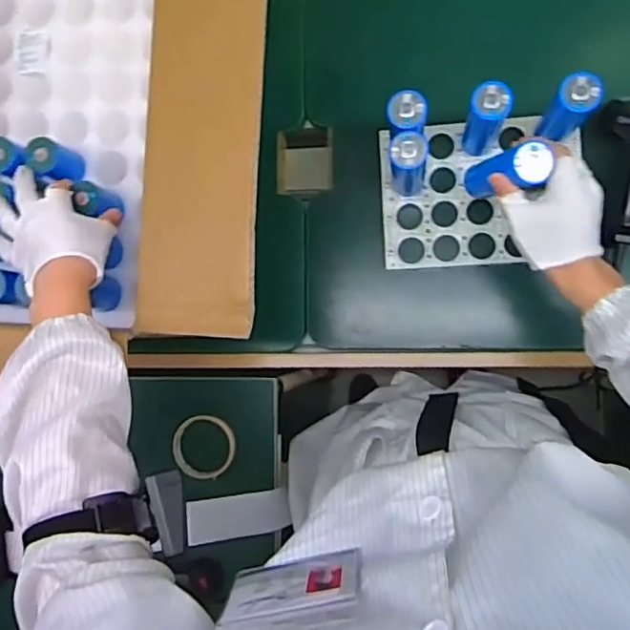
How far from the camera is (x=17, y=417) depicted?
0.491m

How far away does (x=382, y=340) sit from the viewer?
763 millimetres

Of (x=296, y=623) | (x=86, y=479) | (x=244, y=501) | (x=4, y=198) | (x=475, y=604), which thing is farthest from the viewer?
(x=244, y=501)

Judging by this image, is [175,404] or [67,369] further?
[175,404]

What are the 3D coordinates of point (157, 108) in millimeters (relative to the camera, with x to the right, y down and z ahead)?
(-147, -194, 553)

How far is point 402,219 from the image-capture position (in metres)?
0.746

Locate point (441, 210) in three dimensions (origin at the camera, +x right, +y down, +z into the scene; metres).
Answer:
(0.156, -0.129, 0.730)

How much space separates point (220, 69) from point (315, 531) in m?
0.396

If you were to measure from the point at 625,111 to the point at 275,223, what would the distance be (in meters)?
0.442

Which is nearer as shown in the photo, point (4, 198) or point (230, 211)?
point (230, 211)

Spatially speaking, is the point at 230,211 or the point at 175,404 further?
the point at 175,404

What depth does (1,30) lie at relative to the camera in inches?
28.12

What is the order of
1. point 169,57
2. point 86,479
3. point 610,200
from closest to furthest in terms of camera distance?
point 86,479 < point 169,57 < point 610,200

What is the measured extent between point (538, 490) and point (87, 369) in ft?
1.201

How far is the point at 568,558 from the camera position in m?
0.307

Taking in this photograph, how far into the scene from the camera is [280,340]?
2.660ft

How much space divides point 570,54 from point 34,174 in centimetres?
70.5

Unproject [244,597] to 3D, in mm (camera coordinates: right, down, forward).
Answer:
(-49, 198, 413)

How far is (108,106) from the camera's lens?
2.298 feet

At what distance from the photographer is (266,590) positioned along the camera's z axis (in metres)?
0.416

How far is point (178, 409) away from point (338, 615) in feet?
1.671

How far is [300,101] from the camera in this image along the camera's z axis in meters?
0.786

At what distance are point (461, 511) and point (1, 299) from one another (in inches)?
20.55
